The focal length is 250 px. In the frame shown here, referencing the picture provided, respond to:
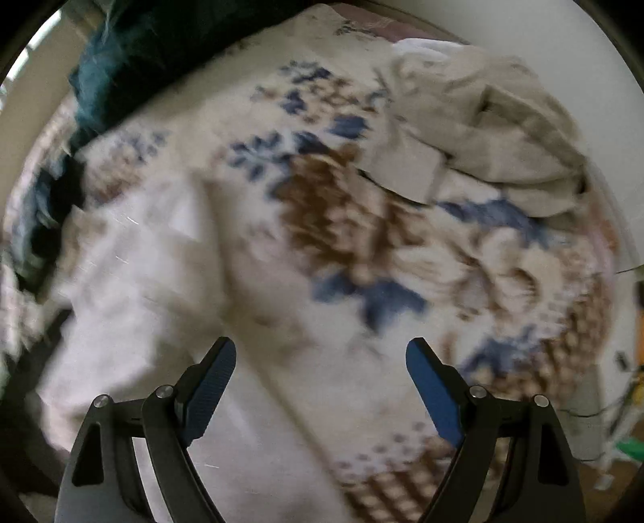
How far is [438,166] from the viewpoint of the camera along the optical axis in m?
0.243

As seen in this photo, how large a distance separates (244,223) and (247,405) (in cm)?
18.6

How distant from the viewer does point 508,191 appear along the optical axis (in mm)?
223

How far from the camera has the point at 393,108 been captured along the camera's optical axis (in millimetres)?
233

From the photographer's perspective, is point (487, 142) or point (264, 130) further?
point (264, 130)

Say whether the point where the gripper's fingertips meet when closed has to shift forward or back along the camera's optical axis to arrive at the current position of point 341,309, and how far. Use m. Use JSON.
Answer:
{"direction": "forward", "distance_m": 0.098}

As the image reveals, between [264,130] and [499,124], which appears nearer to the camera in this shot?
[499,124]

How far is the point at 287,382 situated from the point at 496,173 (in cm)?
31.7

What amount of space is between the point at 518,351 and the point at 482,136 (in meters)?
0.237

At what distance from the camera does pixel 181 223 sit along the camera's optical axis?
216 millimetres

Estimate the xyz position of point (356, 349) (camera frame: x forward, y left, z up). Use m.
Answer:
(0.217, -0.028, -0.070)

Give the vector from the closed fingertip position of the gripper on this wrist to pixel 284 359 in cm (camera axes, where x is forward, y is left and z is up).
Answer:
(8.7, 3.9, -4.4)

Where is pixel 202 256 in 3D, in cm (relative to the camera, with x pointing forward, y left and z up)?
(21.4, 11.8, 1.6)

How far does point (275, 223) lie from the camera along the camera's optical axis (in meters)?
0.249

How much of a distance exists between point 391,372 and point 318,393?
0.070 meters

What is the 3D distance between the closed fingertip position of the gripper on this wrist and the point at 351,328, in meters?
0.097

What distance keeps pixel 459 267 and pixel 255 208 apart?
0.225m

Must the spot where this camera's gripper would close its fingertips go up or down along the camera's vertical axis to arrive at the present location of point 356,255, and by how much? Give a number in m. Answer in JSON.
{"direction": "up", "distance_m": 0.054}

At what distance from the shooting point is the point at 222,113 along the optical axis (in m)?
0.283

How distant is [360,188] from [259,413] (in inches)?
9.64

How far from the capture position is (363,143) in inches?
9.93

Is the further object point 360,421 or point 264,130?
point 264,130

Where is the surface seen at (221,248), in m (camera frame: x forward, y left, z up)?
(0.248, 0.113, 0.027)

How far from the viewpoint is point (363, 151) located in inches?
9.88

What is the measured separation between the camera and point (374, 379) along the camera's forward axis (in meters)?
0.207
